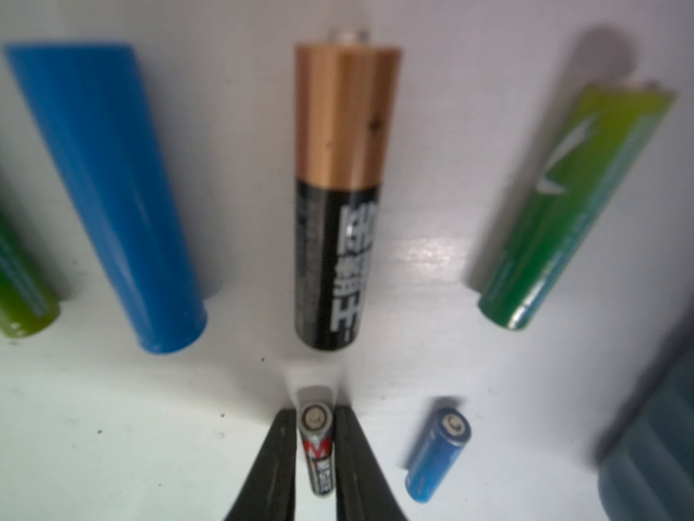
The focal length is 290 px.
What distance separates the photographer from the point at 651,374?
95mm

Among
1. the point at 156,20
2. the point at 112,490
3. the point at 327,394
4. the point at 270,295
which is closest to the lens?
the point at 156,20

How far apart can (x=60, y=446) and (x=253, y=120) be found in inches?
5.05

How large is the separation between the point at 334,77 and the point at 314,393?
79 millimetres

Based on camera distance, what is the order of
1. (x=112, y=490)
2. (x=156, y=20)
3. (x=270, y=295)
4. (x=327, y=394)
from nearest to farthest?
1. (x=156, y=20)
2. (x=270, y=295)
3. (x=327, y=394)
4. (x=112, y=490)

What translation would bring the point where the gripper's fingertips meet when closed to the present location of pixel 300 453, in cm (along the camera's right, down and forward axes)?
(-0.8, 1.5, 0.8)

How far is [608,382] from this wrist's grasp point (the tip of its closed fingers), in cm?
8.8

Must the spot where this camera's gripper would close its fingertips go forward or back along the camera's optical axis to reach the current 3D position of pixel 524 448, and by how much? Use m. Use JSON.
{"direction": "forward", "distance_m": 0.020}

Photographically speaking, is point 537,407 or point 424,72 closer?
point 424,72

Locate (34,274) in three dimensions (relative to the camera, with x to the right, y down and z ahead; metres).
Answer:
(-0.064, 0.003, 0.053)

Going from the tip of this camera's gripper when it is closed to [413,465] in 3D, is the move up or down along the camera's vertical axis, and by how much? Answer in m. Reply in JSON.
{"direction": "down", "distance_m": 0.020}

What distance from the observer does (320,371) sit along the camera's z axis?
0.083 meters

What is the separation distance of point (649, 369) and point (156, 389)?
5.63 inches

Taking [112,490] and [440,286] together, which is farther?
[112,490]

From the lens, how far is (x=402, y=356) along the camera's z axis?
0.269ft

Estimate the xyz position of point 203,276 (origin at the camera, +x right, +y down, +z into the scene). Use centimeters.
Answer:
(-3.2, 0.3, 6.2)

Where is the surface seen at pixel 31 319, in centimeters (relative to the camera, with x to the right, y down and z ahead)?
(-6.5, 1.1, 5.4)

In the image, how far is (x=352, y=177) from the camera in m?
0.040

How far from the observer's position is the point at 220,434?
0.316 feet

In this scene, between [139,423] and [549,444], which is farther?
[549,444]

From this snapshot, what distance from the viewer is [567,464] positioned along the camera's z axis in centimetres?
12.5

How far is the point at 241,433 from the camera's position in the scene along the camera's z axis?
0.318ft

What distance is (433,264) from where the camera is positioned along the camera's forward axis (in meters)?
0.066

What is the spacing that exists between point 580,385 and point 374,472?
0.230ft

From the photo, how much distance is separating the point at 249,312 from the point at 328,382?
33 millimetres

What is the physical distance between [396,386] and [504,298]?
0.139ft

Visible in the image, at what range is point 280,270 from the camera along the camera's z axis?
6.3cm
